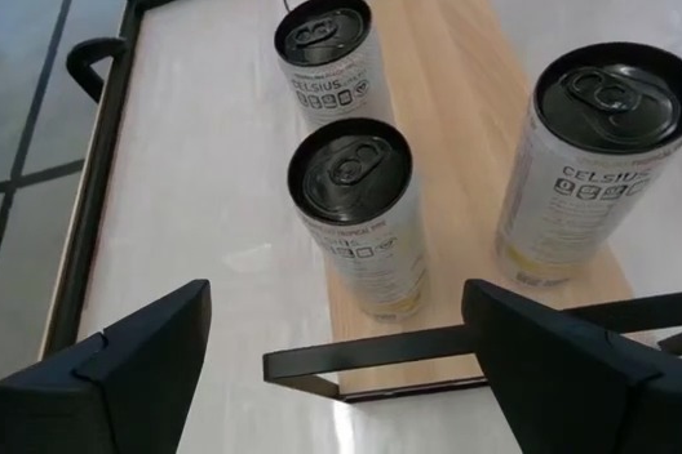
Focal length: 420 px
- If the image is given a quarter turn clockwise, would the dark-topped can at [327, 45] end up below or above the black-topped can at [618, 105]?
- Above.
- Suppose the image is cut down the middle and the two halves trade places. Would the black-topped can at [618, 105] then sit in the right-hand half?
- No.
